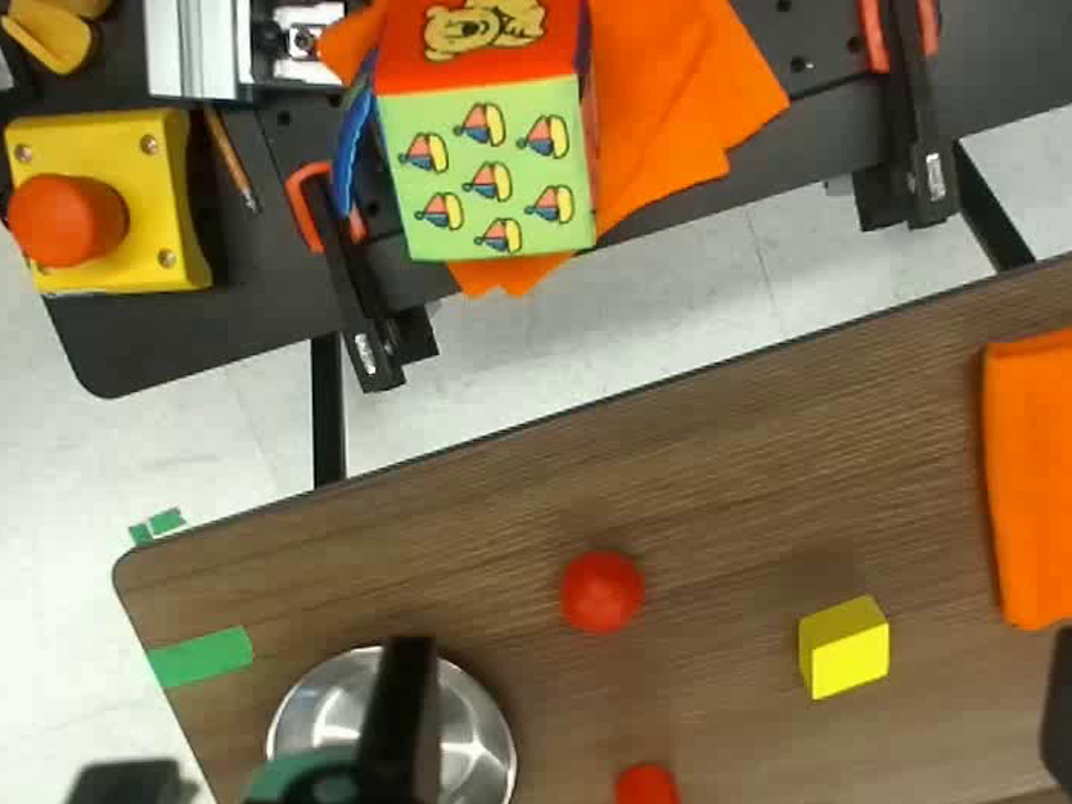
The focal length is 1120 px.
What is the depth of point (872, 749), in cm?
63.7
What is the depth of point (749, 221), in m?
1.187
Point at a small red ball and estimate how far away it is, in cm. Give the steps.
Pixel: (604, 579)
Opposite edges: (561, 592), (643, 592)
Span in pixels = 643 - 561 = 82 px
Real span ≈ 4.3 cm
Depth = focal length × real span / span in pixels = 1120 × 4.3 / 82 = 58.7 cm
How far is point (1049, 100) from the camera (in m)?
0.514
